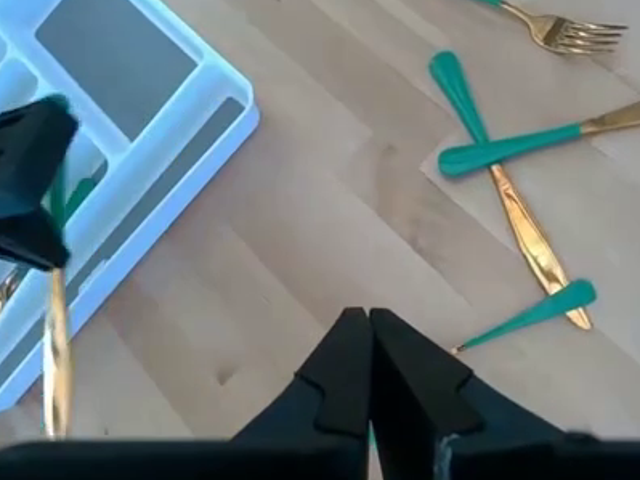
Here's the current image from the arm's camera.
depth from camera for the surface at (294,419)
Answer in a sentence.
From the viewpoint of this photo, the surface at (294,419) is 61 mm away.

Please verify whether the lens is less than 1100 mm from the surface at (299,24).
yes

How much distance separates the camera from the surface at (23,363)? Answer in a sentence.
The camera sees the surface at (23,363) at a depth of 449 mm.

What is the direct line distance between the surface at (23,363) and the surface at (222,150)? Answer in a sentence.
The straight-line distance between the surface at (23,363) and the surface at (222,150) is 254 mm.

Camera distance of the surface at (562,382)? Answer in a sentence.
Along the camera's viewing axis, the surface at (562,382) is 352 mm out.

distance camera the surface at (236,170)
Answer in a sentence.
From where the picture was taken, the surface at (236,170) is about 454 mm away.

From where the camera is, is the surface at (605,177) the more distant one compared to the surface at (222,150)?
no

